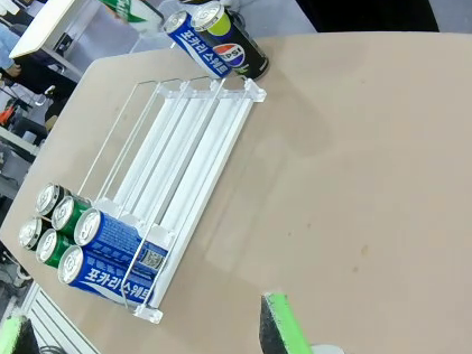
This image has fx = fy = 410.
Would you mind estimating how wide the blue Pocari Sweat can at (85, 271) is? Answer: ~4.8 centimetres.
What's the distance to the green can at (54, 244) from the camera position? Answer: ~54.9 centimetres.
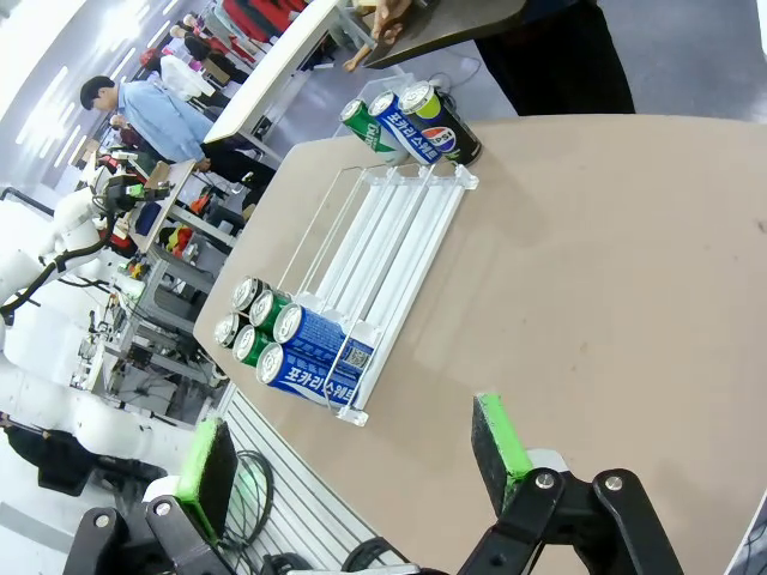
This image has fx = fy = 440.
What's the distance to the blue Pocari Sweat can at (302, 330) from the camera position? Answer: ~49.7 centimetres.
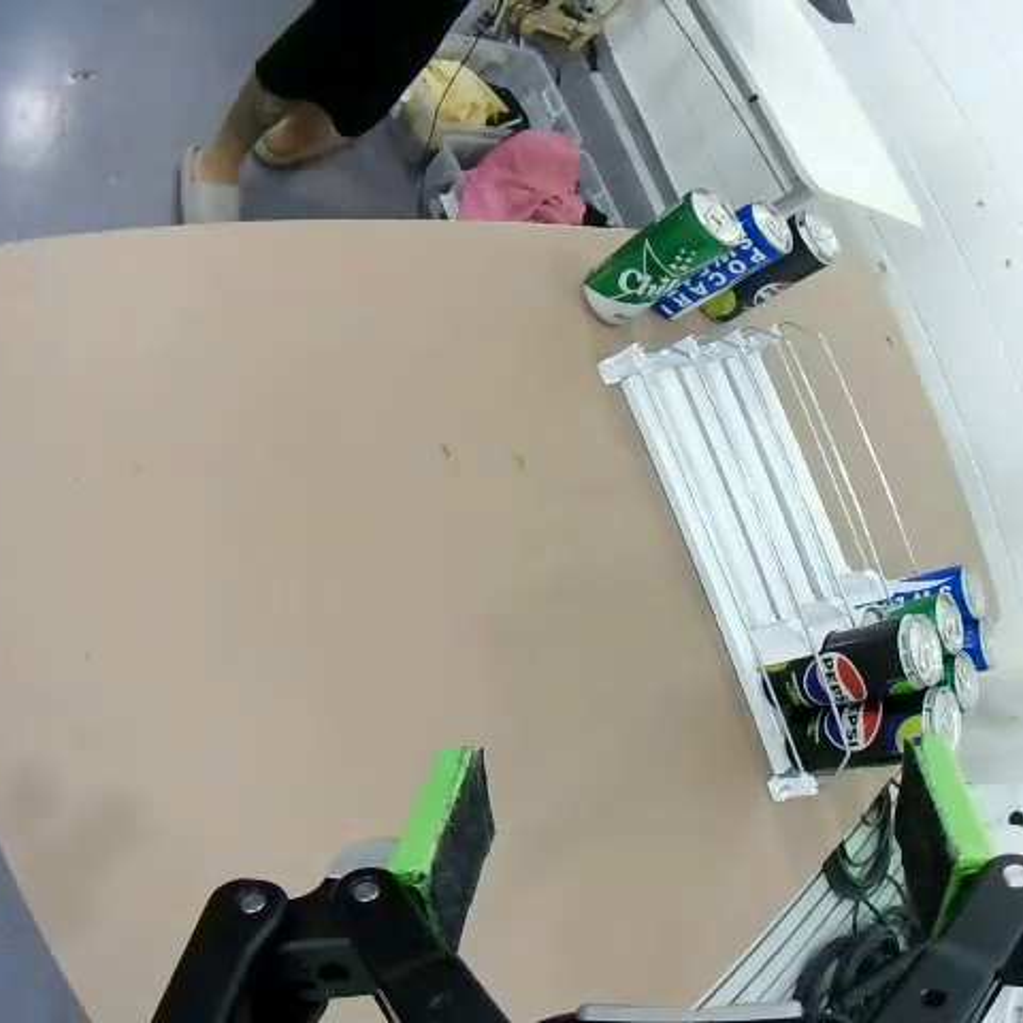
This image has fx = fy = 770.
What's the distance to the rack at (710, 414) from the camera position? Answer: ~66.0 centimetres.
